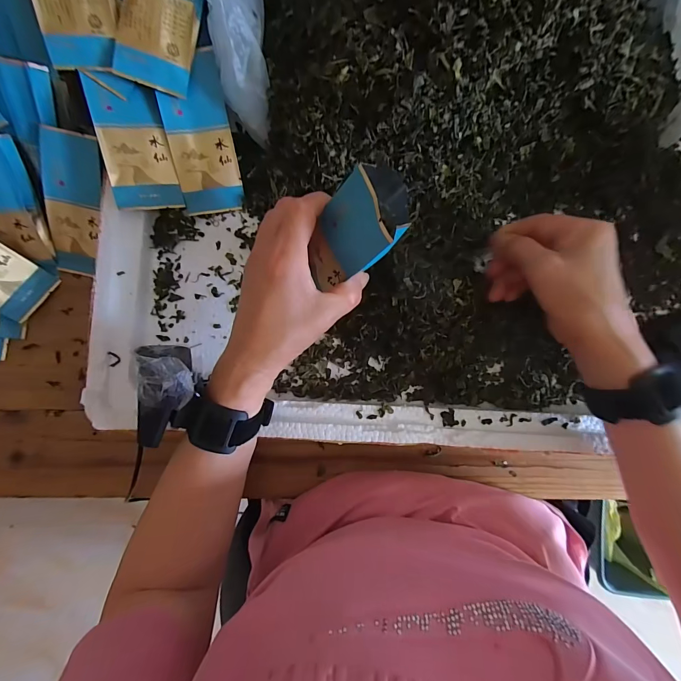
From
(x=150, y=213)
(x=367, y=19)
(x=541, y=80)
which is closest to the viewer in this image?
(x=367, y=19)

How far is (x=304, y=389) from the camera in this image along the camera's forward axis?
1.034 ft

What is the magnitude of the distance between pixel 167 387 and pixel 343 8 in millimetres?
296

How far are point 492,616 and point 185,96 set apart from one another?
0.424 m

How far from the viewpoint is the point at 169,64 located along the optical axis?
0.282m

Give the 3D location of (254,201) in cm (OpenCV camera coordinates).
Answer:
(-8.3, -13.3, 33.0)

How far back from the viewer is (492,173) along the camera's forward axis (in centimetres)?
30.3

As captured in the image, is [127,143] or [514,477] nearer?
[127,143]

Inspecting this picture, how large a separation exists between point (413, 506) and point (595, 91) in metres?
0.363

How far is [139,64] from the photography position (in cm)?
27.7

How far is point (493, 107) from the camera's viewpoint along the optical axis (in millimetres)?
275

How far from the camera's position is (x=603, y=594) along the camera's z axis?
2.056ft

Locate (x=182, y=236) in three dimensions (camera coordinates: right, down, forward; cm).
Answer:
(-15.3, -10.1, 33.2)

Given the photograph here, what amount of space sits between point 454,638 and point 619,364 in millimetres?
196

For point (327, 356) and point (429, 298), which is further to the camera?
point (327, 356)

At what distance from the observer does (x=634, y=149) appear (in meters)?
0.302

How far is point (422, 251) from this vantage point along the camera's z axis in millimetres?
286

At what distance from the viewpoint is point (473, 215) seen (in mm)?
320

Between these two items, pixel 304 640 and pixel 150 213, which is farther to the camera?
pixel 150 213

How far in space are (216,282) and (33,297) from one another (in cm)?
18.3

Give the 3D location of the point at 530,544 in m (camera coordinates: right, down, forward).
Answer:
(0.154, 0.166, 0.279)

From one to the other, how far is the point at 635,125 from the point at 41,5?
19.02 inches

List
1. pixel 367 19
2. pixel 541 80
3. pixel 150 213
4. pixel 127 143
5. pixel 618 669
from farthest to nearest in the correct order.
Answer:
pixel 150 213 > pixel 127 143 > pixel 541 80 > pixel 367 19 > pixel 618 669
